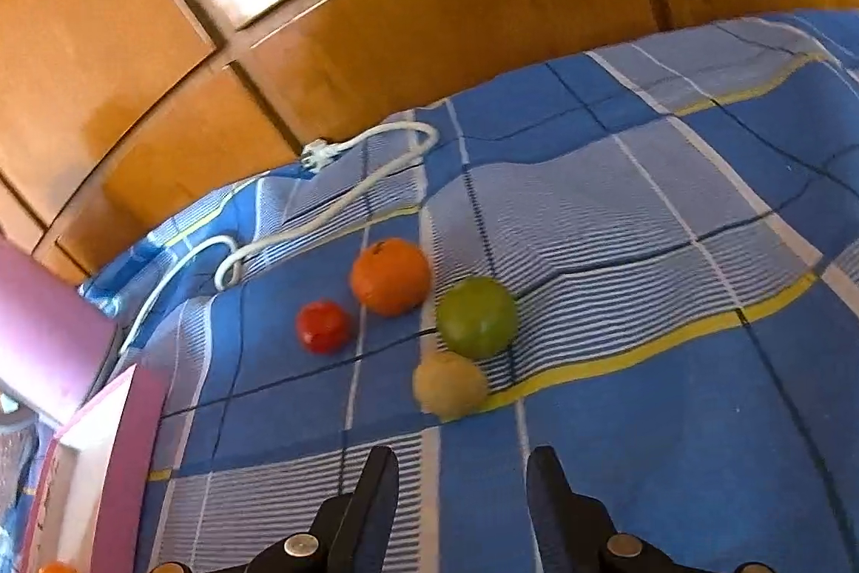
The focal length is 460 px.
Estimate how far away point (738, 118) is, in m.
0.213
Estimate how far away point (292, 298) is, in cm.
27.3
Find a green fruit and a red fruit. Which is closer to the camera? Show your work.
Green fruit: at (477, 312), depth ≈ 17.5 cm
Red fruit: at (325, 326), depth ≈ 22.3 cm
Compare the depths: 17.5 < 22.3
Closer: green fruit
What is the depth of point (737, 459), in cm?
11.9
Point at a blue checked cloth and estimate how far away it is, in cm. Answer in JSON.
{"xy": [777, 246], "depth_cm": 15.6}
